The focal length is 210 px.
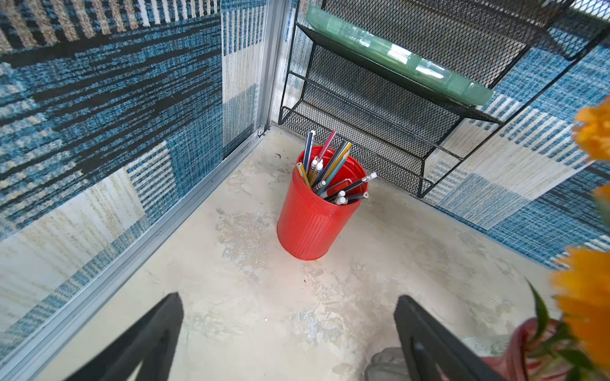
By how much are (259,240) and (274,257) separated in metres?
0.039

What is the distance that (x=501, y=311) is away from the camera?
0.384 m

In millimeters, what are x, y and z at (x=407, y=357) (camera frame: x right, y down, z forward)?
(48, 69, 91)

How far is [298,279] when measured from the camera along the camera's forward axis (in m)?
0.343

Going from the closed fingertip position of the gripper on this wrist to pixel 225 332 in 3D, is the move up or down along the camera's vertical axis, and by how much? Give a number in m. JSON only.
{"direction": "down", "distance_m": 0.131}

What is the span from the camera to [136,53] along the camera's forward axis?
0.782ft

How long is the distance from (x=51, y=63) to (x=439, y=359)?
0.318m

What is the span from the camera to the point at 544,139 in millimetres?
387

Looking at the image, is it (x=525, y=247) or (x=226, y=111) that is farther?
(x=525, y=247)

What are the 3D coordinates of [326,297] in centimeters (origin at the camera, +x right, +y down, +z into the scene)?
(4.8, 16.5, 33.5)

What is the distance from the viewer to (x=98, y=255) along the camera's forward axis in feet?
1.012

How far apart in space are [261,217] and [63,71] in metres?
0.296

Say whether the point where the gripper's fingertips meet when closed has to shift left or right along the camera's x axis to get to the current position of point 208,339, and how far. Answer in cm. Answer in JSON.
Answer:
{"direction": "left", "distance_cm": 11.0}

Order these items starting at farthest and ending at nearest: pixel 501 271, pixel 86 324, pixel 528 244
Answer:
pixel 528 244, pixel 501 271, pixel 86 324

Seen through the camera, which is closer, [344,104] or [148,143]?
[148,143]

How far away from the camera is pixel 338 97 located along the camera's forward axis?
48.2cm

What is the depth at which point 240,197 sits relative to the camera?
419mm

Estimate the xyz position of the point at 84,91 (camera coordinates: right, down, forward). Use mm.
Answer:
(-208, -86, 210)

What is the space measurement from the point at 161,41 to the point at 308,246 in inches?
12.61

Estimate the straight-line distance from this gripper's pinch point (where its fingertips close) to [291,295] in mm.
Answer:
255

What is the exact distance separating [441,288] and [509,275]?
0.184 m

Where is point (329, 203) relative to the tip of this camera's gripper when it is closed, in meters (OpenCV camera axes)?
(0.042, -0.030, 0.164)

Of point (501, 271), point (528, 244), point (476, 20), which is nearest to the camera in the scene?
point (476, 20)

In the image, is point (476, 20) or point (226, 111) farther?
point (226, 111)

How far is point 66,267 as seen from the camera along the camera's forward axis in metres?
0.273

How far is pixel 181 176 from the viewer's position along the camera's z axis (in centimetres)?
40.0

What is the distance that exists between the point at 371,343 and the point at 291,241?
0.178 metres
